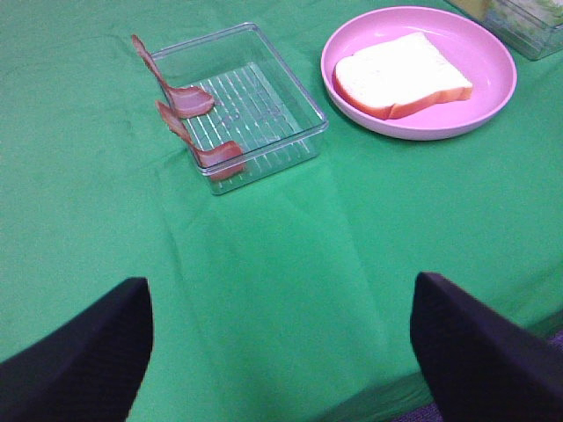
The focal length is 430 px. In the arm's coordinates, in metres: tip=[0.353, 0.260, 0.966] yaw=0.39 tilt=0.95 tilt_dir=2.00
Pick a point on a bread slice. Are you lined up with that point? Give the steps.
Bread slice: at (396, 78)
Where the gripper would land if lowered vertically: (288, 414)
Offset right in the picture ≈ 0.121 m
Offset up in the picture ≈ 0.326 m
Picture right, in the arm's axes = (cos(yaw), sin(yaw)) = (cos(0.39), sin(0.39)) = (0.925, 0.380)
Picture up, in the arm's axes = (-sin(yaw), cos(yaw)) = (-0.380, 0.925)
Move = offset right × picture right + offset up × picture up = 0.121 × (0.925, 0.380) + 0.326 × (-0.380, 0.925) = (-0.012, 0.348) m
Target = tip + move = (0.353, 0.260) + (-0.012, 0.348) = (0.341, 0.608) m
Length of the move = √((-0.012)² + 0.348²) = 0.348 m
Lined up (within 0.02 m)? 0.348 ≥ 0.02, so no
